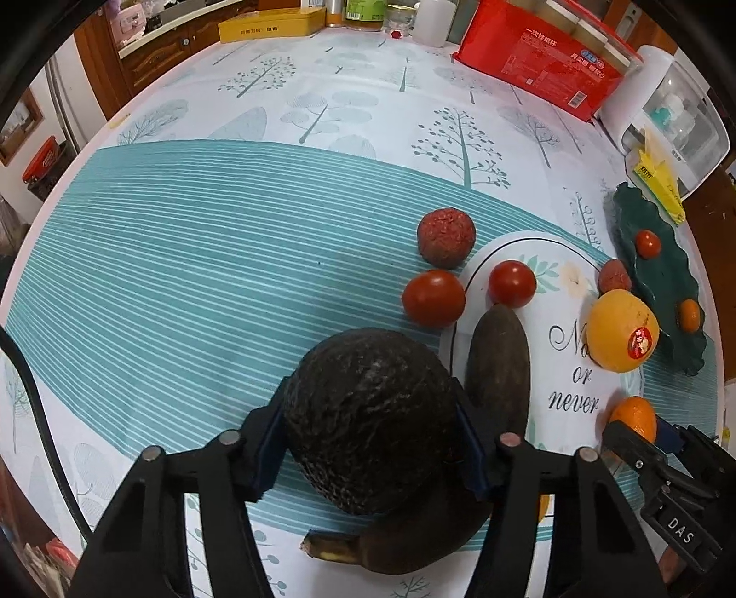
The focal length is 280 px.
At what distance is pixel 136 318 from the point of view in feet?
0.402

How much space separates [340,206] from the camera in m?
0.159

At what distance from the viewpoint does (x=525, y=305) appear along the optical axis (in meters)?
0.139

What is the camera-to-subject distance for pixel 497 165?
196mm

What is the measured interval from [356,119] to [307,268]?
0.479ft

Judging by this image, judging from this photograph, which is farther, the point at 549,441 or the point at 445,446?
the point at 549,441

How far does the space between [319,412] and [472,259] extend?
126 millimetres

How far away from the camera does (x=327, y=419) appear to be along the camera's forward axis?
0.075m

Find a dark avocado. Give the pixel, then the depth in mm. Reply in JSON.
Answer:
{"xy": [370, 422], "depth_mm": 73}

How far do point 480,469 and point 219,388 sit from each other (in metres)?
0.115

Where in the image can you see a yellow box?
(272, 25)

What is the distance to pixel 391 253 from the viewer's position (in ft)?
0.498

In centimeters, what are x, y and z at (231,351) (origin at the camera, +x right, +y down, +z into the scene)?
(-6.5, 1.9, 12.5)

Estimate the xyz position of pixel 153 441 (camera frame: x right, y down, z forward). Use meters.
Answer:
(-0.109, 0.067, 0.103)

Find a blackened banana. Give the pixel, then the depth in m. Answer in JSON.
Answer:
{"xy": [498, 373], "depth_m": 0.108}

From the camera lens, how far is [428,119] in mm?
206

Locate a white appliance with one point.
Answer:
(666,115)

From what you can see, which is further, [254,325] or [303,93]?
[303,93]

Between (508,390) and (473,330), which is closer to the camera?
(508,390)

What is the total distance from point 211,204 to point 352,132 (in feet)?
0.383

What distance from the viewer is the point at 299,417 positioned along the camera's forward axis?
3.15 inches
